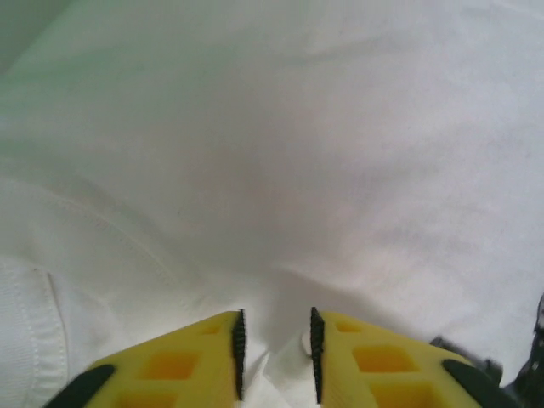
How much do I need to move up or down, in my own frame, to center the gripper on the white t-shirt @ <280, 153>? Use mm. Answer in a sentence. Measured in the wrist cam image, the white t-shirt @ <280, 153>'s vertical distance from the end effector's aim line is 39 mm up.
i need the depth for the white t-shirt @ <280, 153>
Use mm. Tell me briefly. The depth at the white t-shirt @ <280, 153> is 112 mm.
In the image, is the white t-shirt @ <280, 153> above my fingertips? Yes.
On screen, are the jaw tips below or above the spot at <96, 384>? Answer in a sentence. In the photo, the jaw tips are above the spot at <96, 384>.
